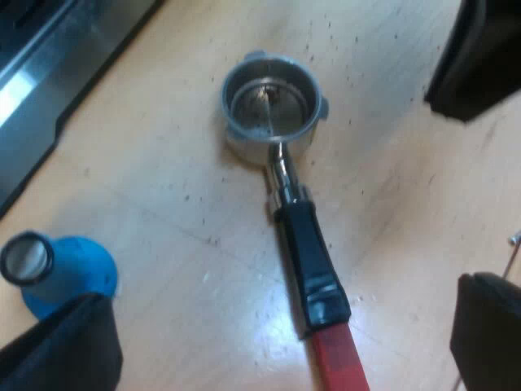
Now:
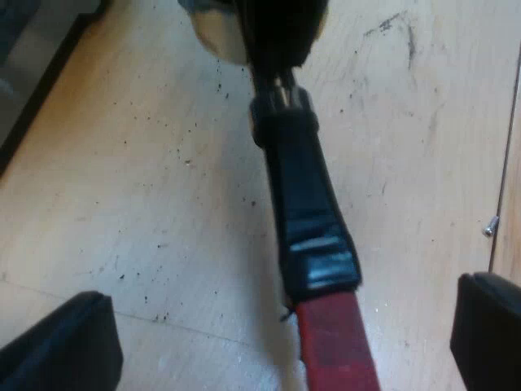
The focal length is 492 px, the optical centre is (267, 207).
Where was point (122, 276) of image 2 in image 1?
[187, 196]
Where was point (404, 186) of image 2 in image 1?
[450, 183]
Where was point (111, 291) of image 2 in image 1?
[177, 207]
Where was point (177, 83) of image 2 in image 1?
[270, 37]
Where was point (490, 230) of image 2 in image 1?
[515, 240]
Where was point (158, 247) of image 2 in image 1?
[222, 180]
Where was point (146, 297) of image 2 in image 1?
[204, 220]
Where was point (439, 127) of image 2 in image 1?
[495, 138]
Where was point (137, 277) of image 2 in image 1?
[199, 201]
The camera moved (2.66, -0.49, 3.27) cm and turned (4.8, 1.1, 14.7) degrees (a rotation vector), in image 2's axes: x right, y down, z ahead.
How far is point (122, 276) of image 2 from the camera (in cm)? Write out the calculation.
Match in image 1: (187, 196)
Lens distortion: small
Corrected for the turn = (187, 196) rotated by (-4.8, -1.1, -14.7) degrees = (182, 259)
Disparity in x = 182 - 122 = 60 px
Pixels from centre = 182 - 267 = -85 px
Depth = (focal length · move right - pixels from centre · move ahead) / disparity = (492 · 2.66 - (-85) · 3.27) / 60 = (1308.72 - (-277.95)) / 60 = 1586.67 / 60 = 26.4 cm
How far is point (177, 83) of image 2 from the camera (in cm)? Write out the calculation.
Match in image 1: (270, 37)
Lens distortion: small
Corrected for the turn = (270, 37) rotated by (-4.8, -1.1, -14.7) degrees = (224, 87)
Disparity in x = 224 - 177 = 47 px
Pixels from centre = 224 - 267 = -43 px
Depth = (focal length · move right - pixels from centre · move ahead) / disparity = (492 · 2.66 - (-43) · 3.27) / 47 = (1308.72 - (-140.61)) / 47 = 1449.33 / 47 = 30.8 cm
